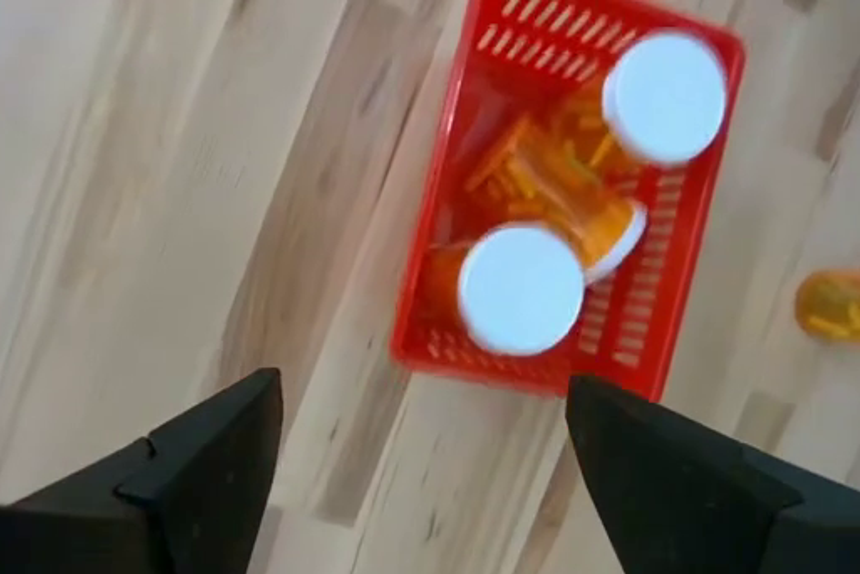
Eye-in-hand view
Question: Horizontal and vertical move so the jaws point at the white cap at (520, 276)?
Answer: Right 1.5in, then up 0.0in.

Question: Is the orange bottle at (855, 304) leftward or rightward of the gripper?
Answer: Right.

Question: How much more must the gripper move forward for its fingers to be level with the white cap at (520, 276)?
Answer: 3.4in.

Question: Teleop check — nudging the hand 2.9in forward, would it still be short of the orange bottle at (855, 304)? Reply YES or NO.
Answer: YES.

